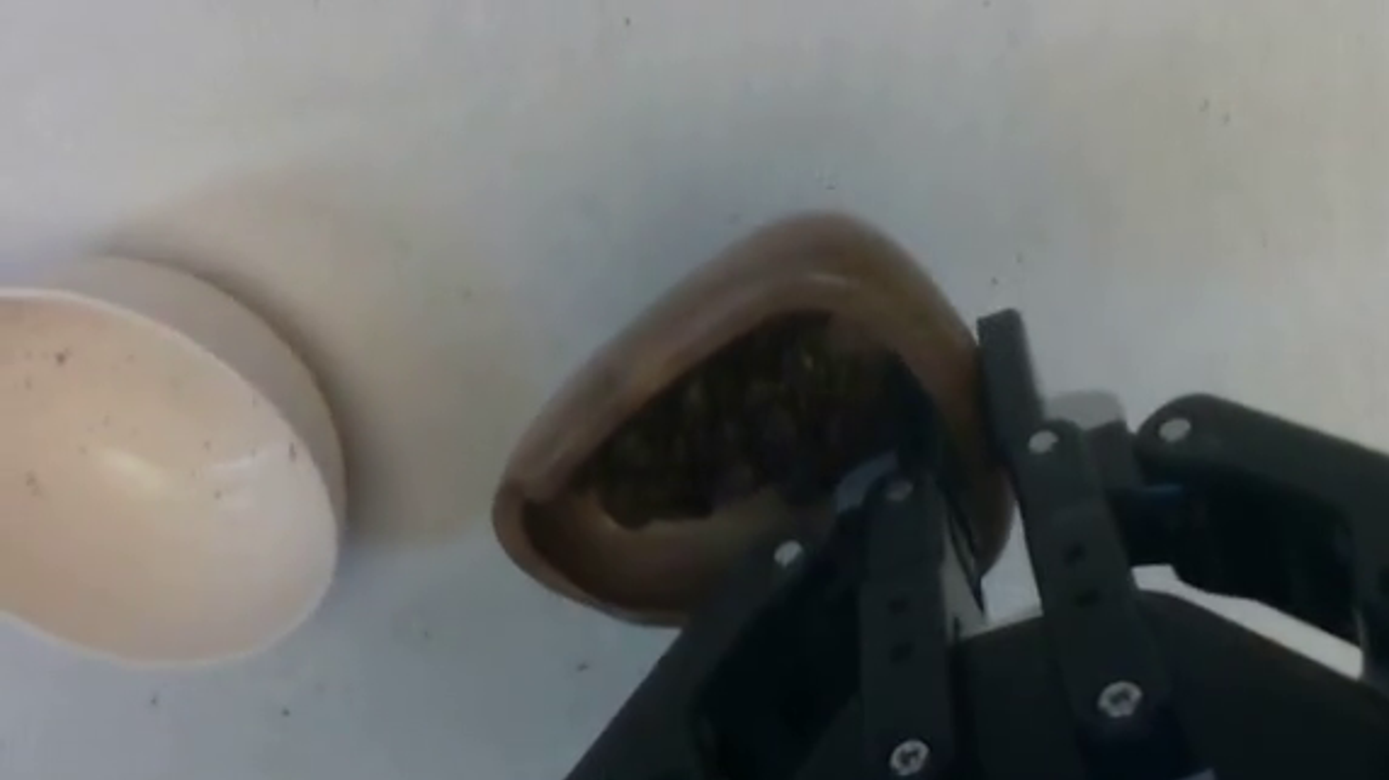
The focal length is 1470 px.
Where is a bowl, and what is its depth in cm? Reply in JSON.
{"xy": [149, 467], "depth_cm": 43.6}
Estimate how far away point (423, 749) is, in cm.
51.5
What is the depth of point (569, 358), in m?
0.407
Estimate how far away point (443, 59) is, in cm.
35.6
